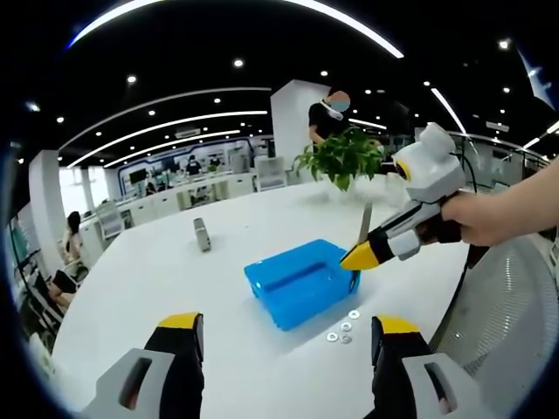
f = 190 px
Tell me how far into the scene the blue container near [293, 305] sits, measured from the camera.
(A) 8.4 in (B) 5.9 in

A

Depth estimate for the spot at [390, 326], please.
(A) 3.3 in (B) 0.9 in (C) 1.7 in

A

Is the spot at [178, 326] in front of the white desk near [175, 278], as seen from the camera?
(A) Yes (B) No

A

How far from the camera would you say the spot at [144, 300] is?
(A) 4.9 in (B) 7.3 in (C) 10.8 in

C

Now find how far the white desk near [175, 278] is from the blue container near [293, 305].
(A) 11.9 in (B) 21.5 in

A

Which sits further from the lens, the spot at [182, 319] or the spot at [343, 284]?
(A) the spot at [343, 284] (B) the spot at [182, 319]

A

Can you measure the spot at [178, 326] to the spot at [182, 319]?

0.3 in.

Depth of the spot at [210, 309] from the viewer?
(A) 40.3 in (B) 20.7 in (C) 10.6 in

C

